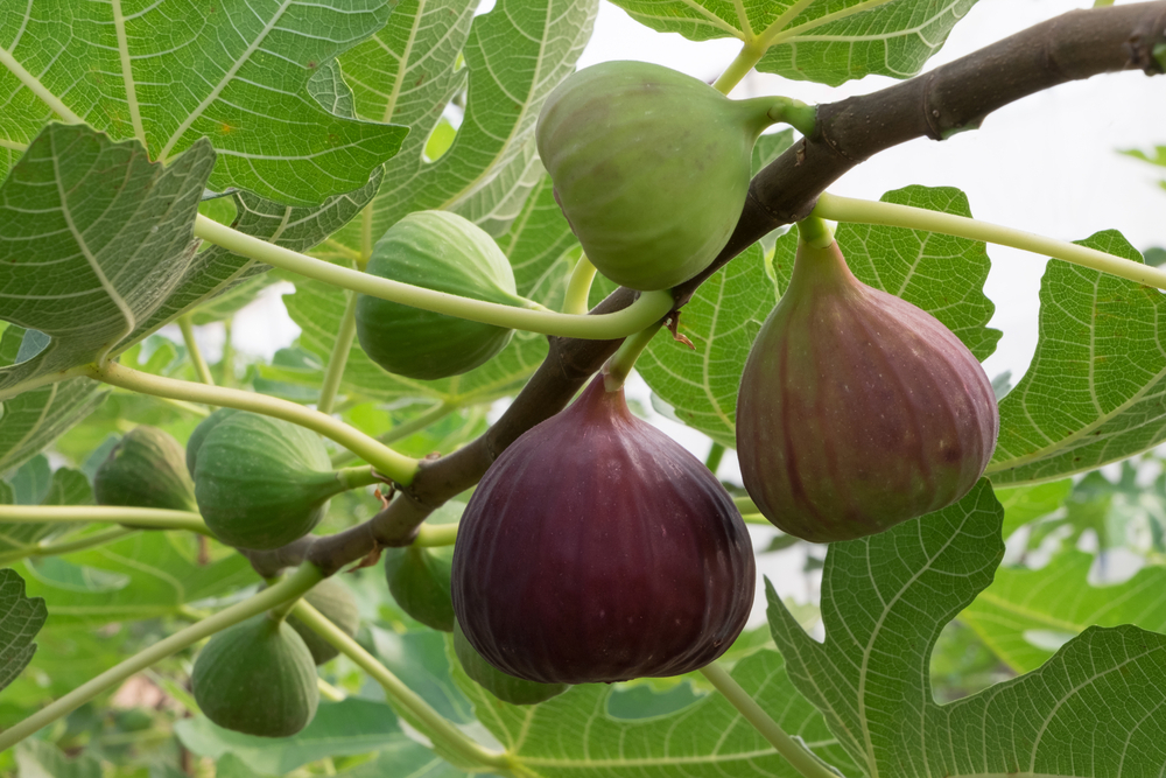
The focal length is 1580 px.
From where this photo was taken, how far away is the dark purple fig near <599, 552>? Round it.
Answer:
26 centimeters
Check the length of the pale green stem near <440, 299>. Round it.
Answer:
8 centimeters
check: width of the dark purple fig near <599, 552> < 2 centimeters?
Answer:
No
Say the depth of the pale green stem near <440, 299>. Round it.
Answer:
27 centimeters
